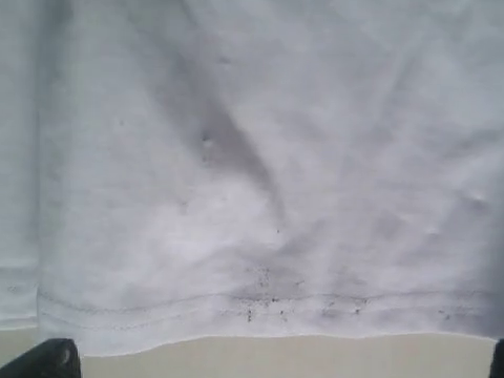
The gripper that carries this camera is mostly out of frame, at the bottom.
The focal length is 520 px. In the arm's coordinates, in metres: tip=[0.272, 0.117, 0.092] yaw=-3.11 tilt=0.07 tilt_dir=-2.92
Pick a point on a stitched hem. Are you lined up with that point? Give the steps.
Stitched hem: pixel (264, 310)
Spot straight below the gripper: (268, 227)
Offset right in the image ≈ -0.001 m
Offset up in the image ≈ -0.040 m
Image right, in the arm's axes = (cos(yaw), sin(yaw)) = (cos(-3.11), sin(-3.11)) = (-1.000, -0.032)
Image up, in the arm's axes = (-sin(yaw), cos(yaw)) = (0.032, -1.000)
Move = offset right × image right + offset up × image up = -0.001 × (-1.000, -0.032) + (-0.040) × (0.032, -1.000) = (0.000, 0.040) m
New position = tip + move = (0.272, 0.117) + (0.000, 0.040) = (0.272, 0.157) m
Length of the move = √(0.000² + 0.040²) = 0.040 m
Lined up (within 0.02 m)? 0.040 ≥ 0.02, so no
